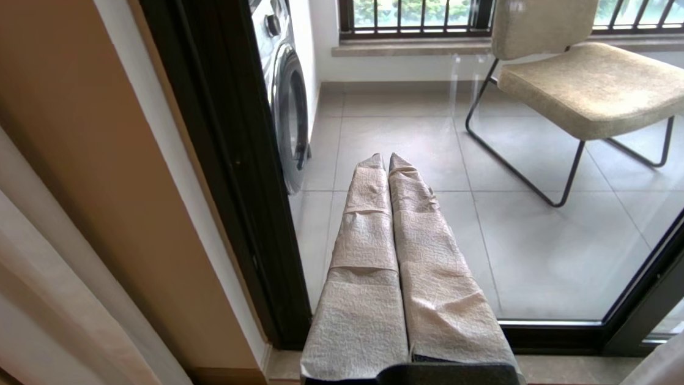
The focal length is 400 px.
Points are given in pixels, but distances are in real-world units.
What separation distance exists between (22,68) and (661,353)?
3.878ft

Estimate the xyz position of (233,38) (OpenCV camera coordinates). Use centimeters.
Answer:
(-16.0, -22.8, 59.5)

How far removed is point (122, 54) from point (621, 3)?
90.08 inches

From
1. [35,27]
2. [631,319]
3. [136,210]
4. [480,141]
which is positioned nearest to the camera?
[35,27]

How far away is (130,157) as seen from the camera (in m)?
0.588

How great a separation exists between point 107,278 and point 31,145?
0.259 meters

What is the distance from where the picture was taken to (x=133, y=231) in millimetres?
696

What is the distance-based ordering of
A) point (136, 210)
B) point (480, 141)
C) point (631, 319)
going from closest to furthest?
point (136, 210) → point (631, 319) → point (480, 141)

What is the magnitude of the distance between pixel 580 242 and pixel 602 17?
1277 mm

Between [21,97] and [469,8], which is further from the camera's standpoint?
[469,8]

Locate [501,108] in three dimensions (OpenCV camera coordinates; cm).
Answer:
(76.8, -40.3, 188.7)

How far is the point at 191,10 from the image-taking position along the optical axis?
0.566 m

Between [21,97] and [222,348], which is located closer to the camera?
[21,97]

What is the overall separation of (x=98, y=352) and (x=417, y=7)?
197.4cm

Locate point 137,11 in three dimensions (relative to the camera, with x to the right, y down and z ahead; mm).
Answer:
(-265, -235, 522)

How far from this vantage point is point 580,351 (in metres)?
1.082

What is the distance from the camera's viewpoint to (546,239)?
4.633 ft

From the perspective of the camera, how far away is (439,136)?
1861 millimetres

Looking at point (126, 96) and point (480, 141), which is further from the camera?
point (480, 141)

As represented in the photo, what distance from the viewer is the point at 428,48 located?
2009mm

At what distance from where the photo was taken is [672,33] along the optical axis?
6.309 feet

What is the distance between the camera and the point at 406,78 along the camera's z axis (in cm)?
213.1

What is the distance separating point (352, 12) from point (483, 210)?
1207 millimetres
